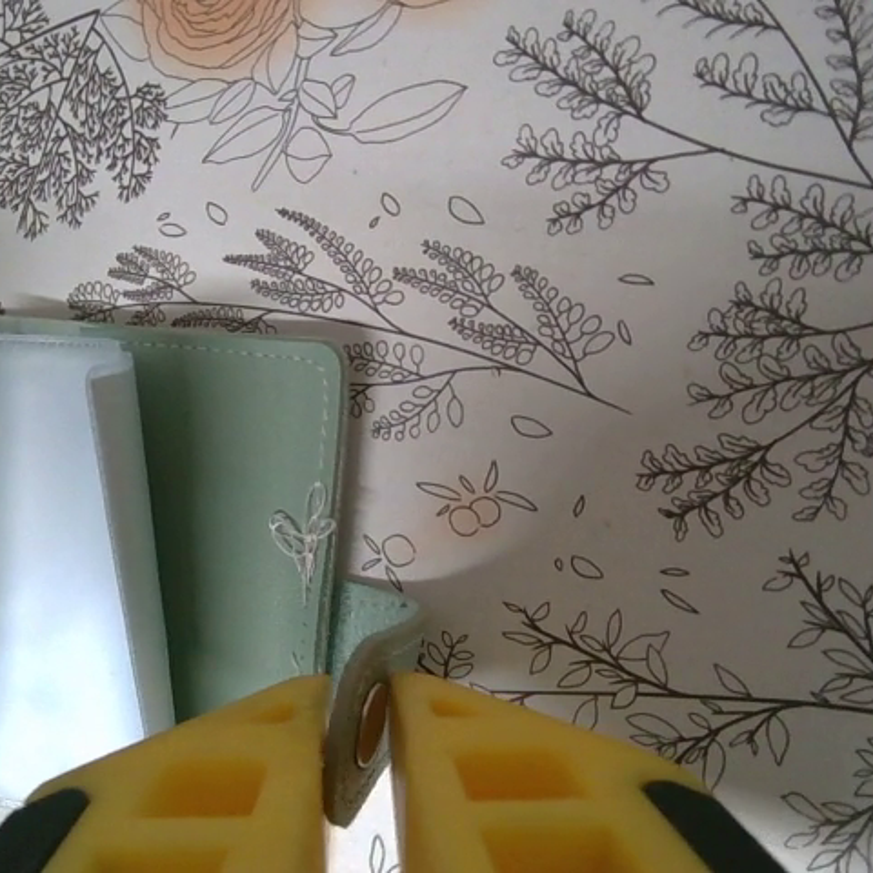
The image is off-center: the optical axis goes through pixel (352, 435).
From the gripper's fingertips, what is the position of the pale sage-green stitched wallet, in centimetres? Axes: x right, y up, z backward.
[-2.2, 4.0, -3.6]

